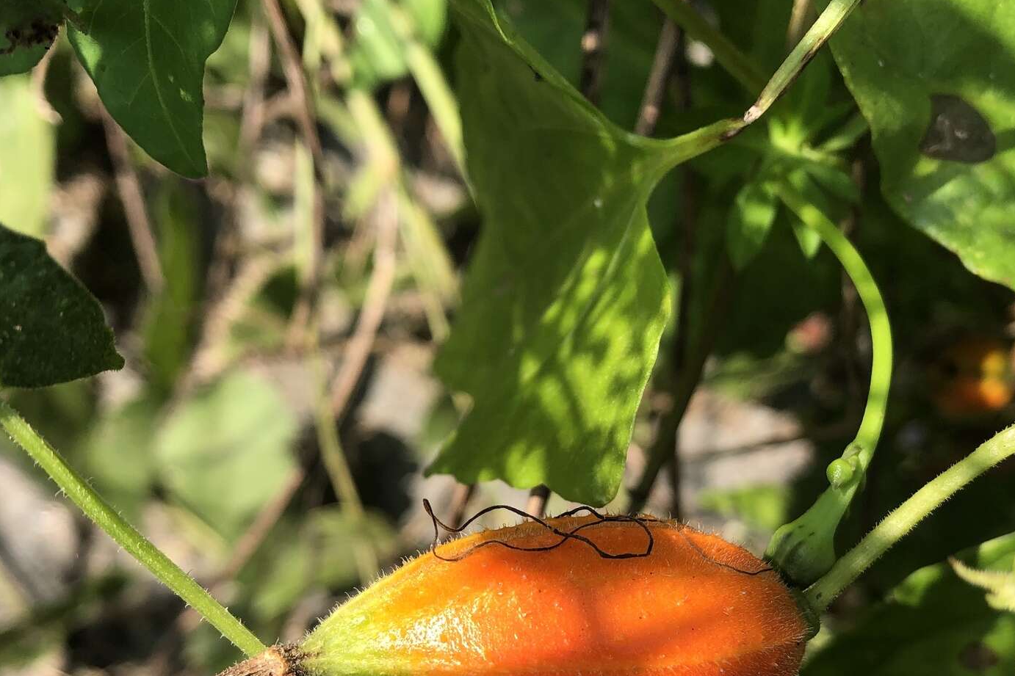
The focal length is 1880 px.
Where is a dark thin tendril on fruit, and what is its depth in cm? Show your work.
Pixel: (546, 525)
Endpoints: (435, 531), (648, 533)
Size in the image = √((648 - 435)² + (533 - 531)²) = 213 px
Real size ≈ 2.3 cm
Depth = focal length · real size / size in the image = 1880 · 2.3 / 213 = 20.3 cm
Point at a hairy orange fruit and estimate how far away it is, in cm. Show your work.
Pixel: (566, 642)
Endpoints: (291, 651), (805, 638)
Size in the image = √((805 - 291)² + (651 - 638)²) = 514 px
Real size ≈ 5.2 cm
Depth = focal length · real size / size in the image = 1880 · 5.2 / 514 = 19.0 cm
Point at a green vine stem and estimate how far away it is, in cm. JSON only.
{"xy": [92, 502], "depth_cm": 20.4}
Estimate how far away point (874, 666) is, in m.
0.24
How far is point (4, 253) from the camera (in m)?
0.20
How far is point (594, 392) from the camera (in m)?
0.22
